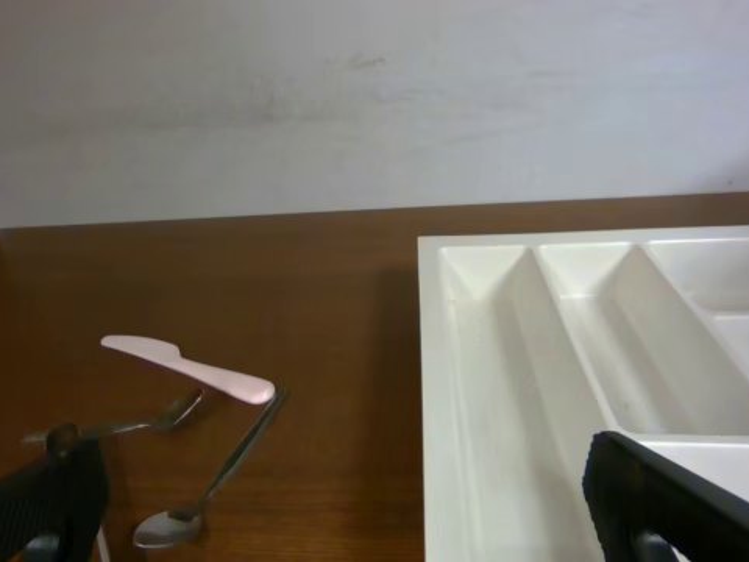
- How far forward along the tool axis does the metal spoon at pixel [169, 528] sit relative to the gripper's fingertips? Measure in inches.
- 4.4 inches in the pointing direction.
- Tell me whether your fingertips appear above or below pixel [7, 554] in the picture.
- The fingertips appear above pixel [7, 554] in the picture.
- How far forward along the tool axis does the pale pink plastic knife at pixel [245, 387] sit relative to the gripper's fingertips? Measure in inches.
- 8.7 inches in the pointing direction.
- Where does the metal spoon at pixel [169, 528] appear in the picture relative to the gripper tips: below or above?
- In the picture, the metal spoon at pixel [169, 528] is below the gripper tips.
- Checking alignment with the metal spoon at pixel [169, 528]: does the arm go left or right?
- Confirmed: left.
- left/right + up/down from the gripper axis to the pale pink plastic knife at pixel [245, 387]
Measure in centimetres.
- It's 7.4 centimetres to the left and 15.4 centimetres down.
